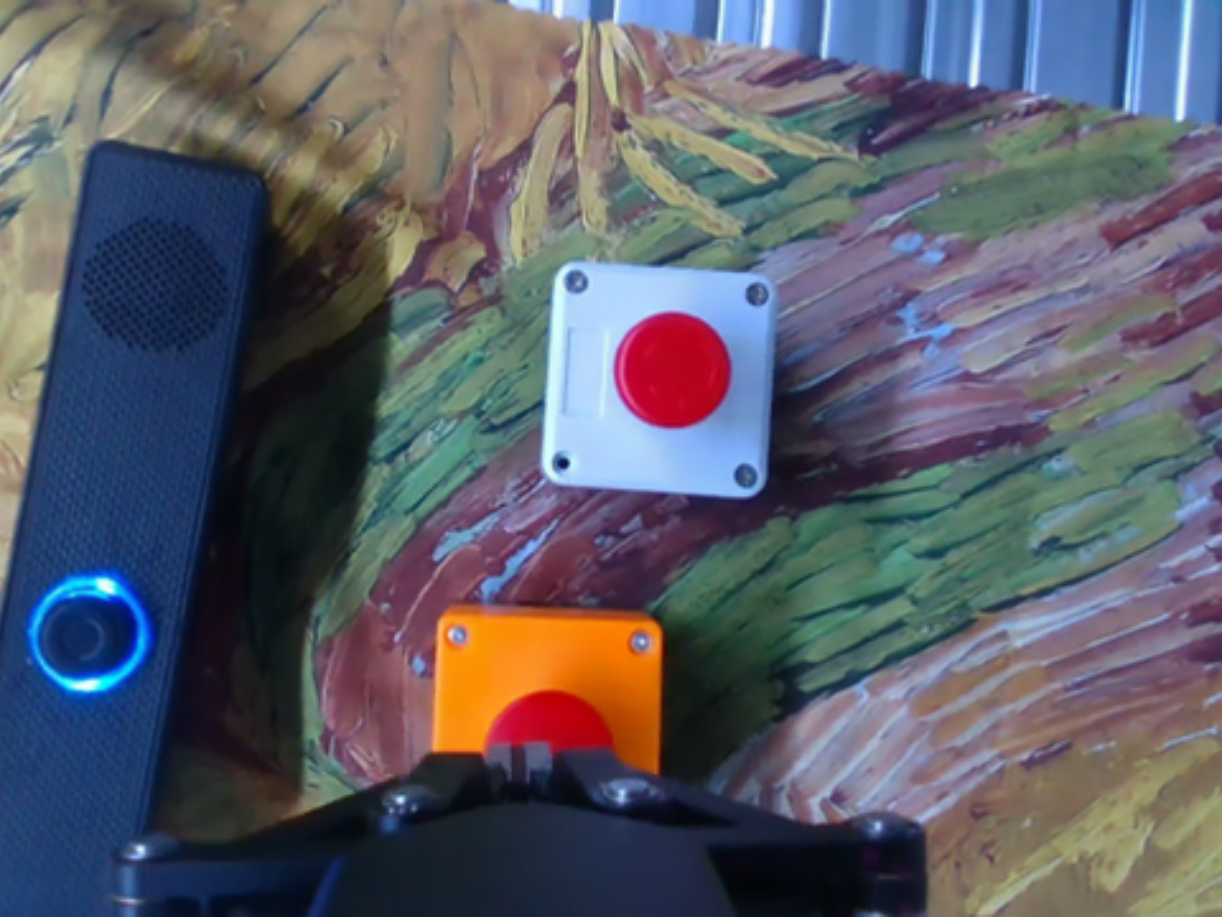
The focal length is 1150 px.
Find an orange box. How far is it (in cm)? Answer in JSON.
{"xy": [512, 650], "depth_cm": 36.3}
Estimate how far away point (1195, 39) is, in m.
0.440
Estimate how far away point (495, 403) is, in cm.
42.6
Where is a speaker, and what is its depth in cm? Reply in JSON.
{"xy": [161, 281], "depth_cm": 37.4}
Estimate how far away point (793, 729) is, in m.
0.424
